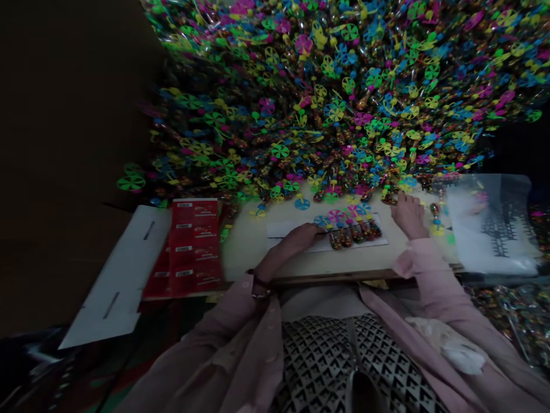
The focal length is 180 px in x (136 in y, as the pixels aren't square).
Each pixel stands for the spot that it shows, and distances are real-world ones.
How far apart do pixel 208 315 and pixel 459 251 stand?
0.608 metres

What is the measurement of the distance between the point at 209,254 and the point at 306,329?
11.82 inches

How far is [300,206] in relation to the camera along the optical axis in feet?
1.667

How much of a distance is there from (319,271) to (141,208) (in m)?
0.443

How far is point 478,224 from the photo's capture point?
40.4 cm

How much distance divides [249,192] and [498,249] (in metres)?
0.756

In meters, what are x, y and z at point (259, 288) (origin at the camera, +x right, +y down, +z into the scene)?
(-0.024, 0.193, 0.348)

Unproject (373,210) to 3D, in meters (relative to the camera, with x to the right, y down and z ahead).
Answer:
(0.278, 0.015, 0.469)

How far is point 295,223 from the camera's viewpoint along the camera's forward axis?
46.4cm

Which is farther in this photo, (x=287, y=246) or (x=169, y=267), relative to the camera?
(x=169, y=267)

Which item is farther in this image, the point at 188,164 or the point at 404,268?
the point at 188,164

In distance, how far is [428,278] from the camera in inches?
11.76

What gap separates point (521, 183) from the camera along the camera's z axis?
0.370 meters

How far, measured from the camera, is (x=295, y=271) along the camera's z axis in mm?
399

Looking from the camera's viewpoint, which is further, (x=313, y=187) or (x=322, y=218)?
(x=313, y=187)

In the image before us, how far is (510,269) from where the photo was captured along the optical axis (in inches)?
13.19

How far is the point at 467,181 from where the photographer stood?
0.427m

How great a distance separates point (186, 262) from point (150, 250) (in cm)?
9.2

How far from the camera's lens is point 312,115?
0.506 meters

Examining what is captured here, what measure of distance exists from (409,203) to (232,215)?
0.452 metres

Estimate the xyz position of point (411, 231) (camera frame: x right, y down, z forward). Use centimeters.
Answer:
(29.8, 7.4, 34.0)
